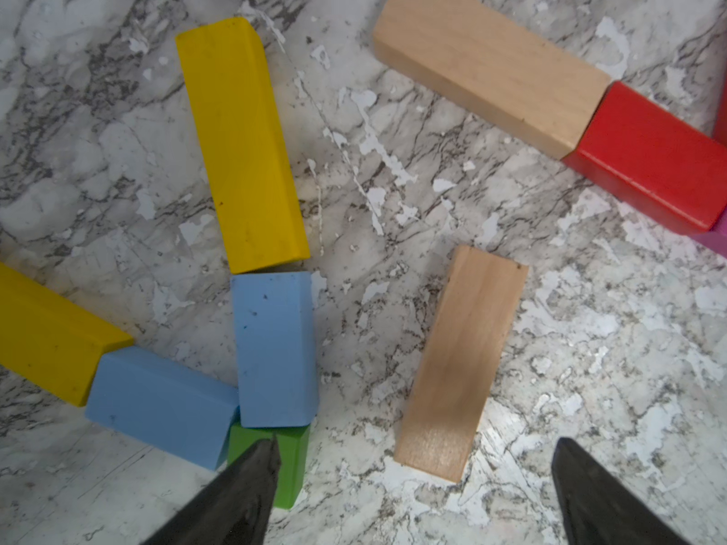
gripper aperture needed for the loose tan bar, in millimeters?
31mm.
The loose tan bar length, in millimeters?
90mm.
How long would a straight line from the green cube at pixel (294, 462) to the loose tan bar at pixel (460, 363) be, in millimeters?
78mm.
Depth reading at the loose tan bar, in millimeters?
125mm.
